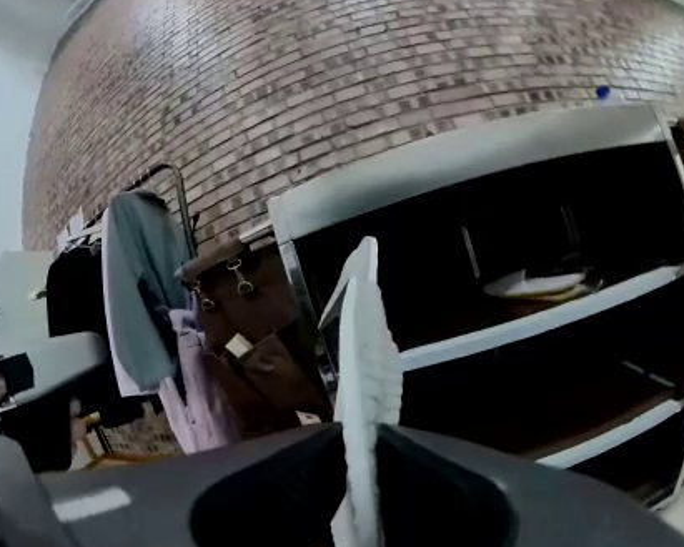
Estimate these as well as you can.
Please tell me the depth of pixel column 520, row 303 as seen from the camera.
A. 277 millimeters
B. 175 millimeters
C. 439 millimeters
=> C.
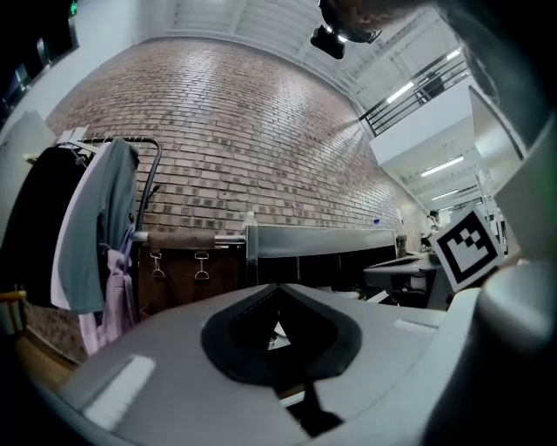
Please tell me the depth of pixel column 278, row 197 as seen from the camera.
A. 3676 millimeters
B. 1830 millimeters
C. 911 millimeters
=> C.
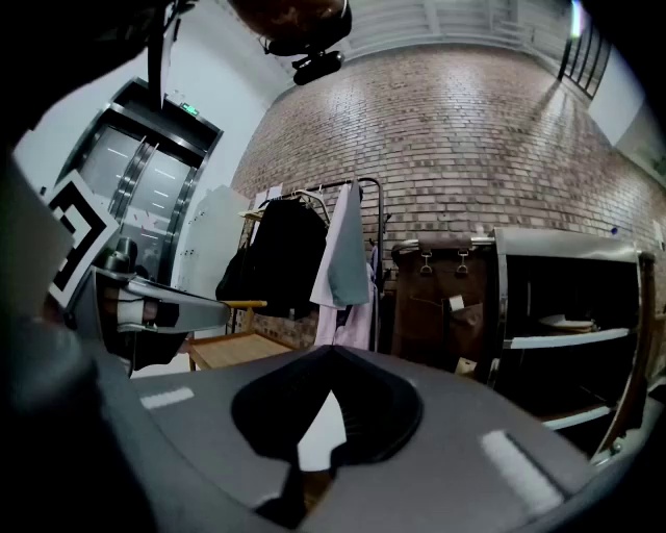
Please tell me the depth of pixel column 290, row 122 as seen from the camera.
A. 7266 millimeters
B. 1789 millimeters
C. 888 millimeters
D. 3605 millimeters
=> B.
